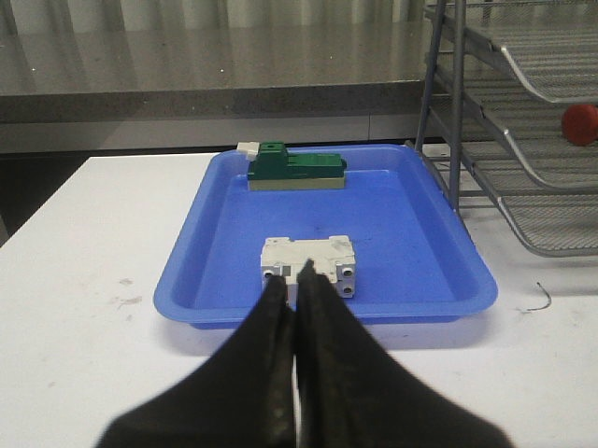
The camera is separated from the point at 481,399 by 0.293 metres.
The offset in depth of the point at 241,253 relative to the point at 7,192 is -0.276 metres.
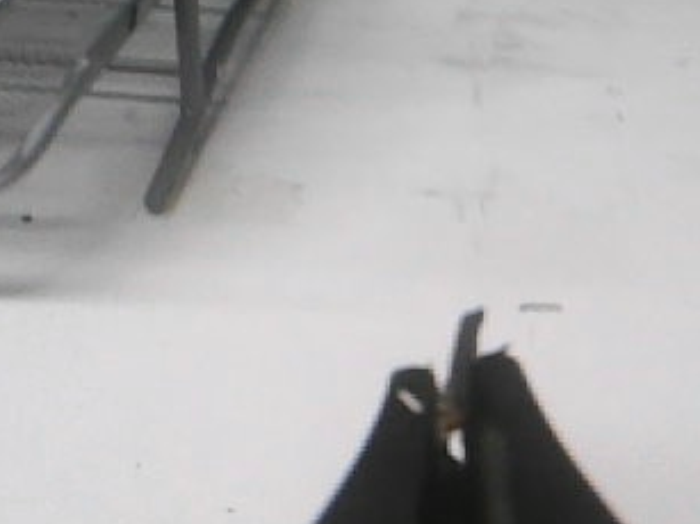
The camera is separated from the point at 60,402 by 0.366 metres.
